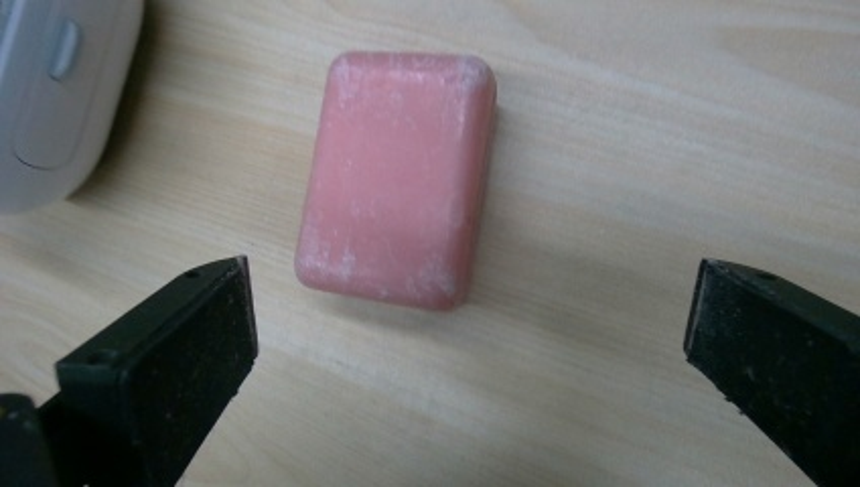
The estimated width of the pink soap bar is 5.4 centimeters.
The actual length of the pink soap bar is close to 7.6 centimeters.
